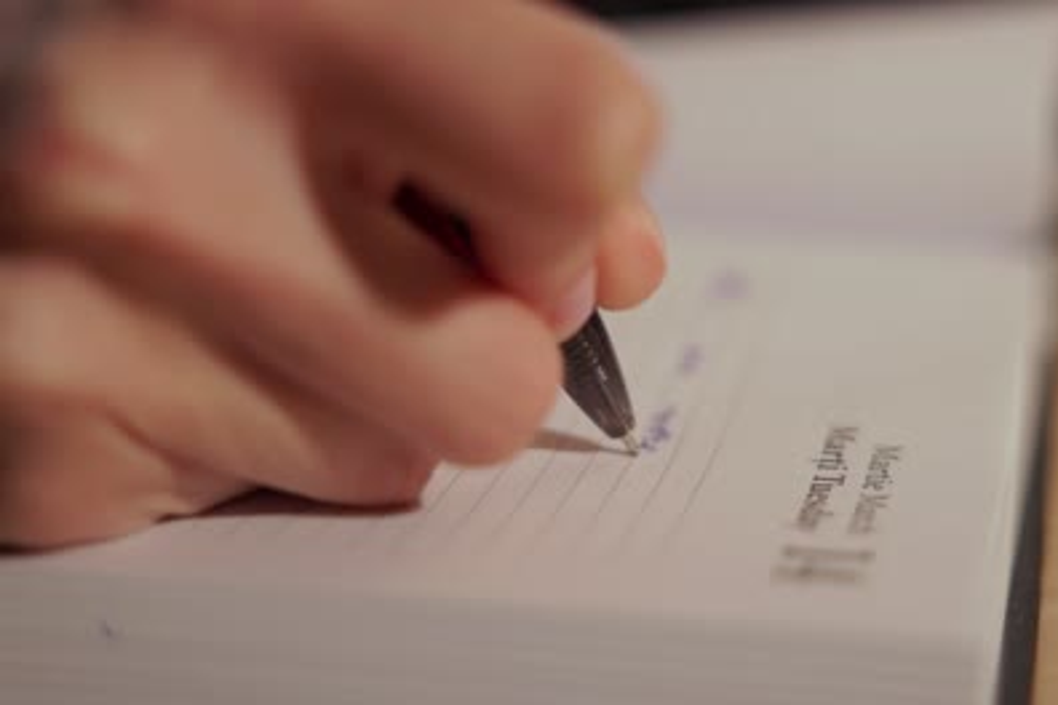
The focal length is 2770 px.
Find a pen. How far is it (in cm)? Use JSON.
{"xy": [575, 351], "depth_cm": 37.0}
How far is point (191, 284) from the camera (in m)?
0.332
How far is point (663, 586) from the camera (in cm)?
33.2
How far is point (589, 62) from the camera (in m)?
0.318
